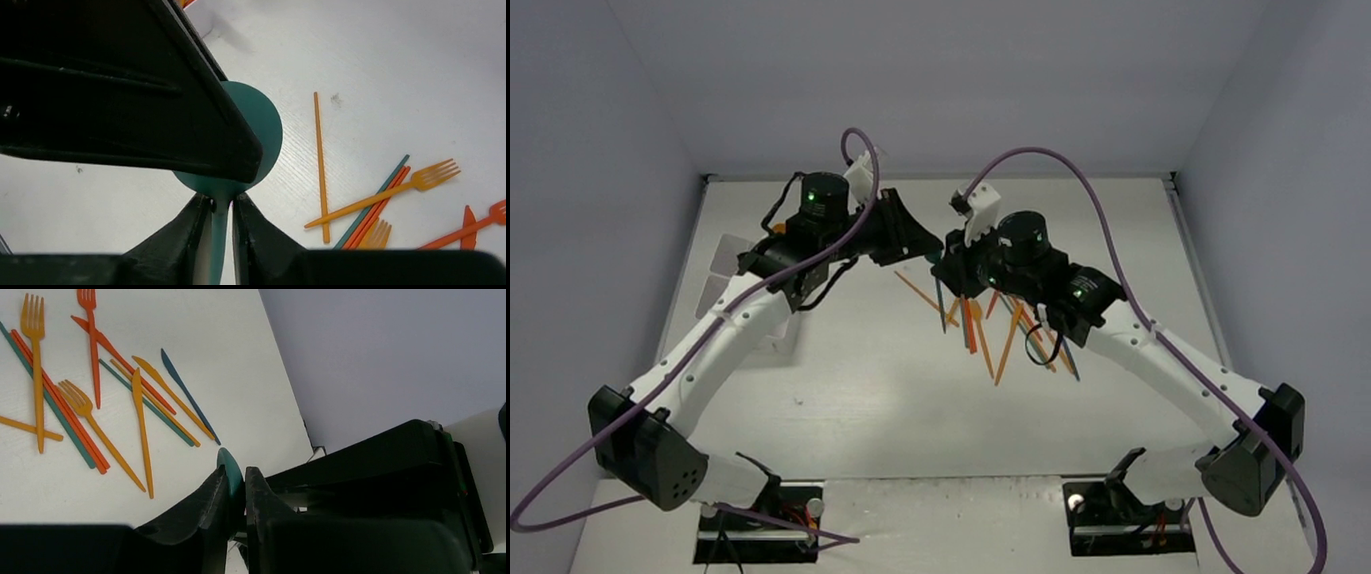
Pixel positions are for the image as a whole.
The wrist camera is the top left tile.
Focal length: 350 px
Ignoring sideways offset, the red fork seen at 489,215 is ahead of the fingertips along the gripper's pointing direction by 105mm.
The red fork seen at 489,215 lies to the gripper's right.
